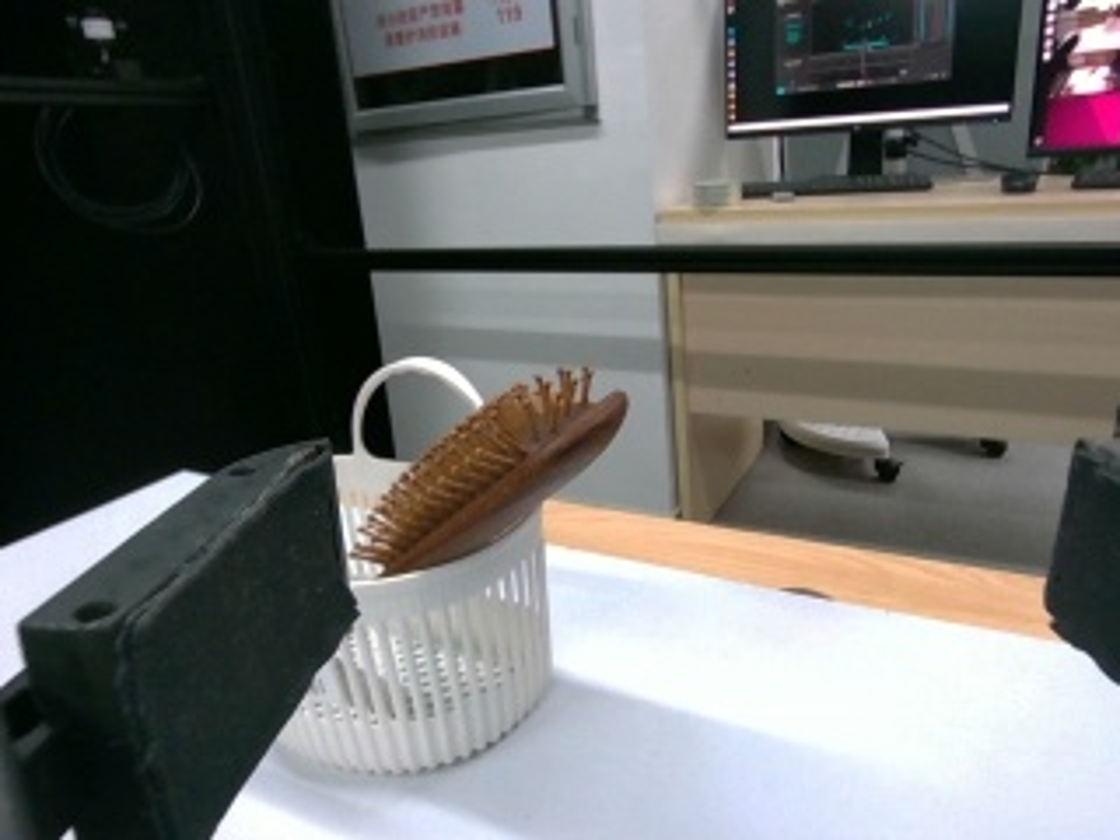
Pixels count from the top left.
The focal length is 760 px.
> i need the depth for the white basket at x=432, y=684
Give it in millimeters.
308 millimeters
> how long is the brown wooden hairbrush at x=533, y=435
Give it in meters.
0.104 meters
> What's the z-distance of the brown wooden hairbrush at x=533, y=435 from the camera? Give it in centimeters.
27.3 centimeters
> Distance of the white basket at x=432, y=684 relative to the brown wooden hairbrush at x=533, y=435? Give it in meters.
0.117 meters
